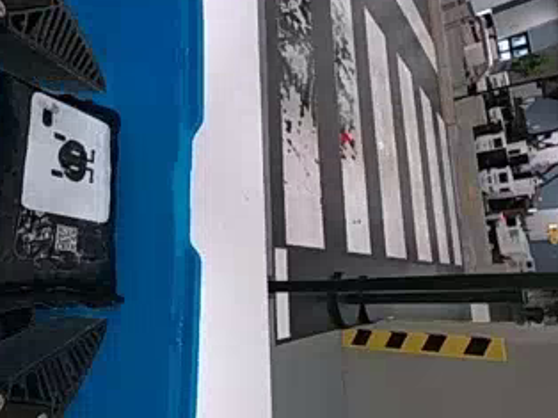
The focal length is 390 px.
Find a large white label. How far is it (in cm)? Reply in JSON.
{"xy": [68, 162], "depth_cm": 21.9}
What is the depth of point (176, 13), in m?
0.27
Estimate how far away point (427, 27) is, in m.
5.54
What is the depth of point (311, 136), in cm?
225.2
